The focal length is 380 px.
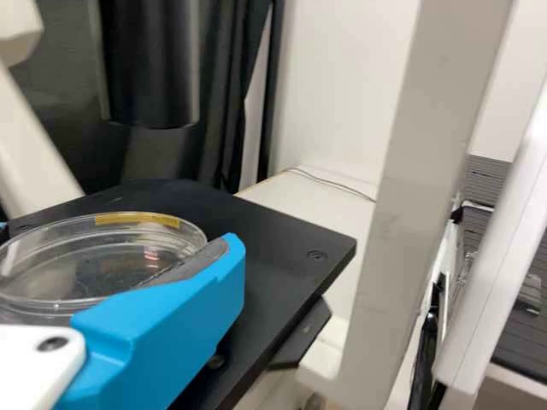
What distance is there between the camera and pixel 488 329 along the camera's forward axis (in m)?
0.17

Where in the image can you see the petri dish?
(95, 255)

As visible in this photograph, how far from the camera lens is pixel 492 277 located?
173 millimetres

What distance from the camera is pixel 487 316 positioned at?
175 millimetres

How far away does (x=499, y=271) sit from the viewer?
0.563 feet
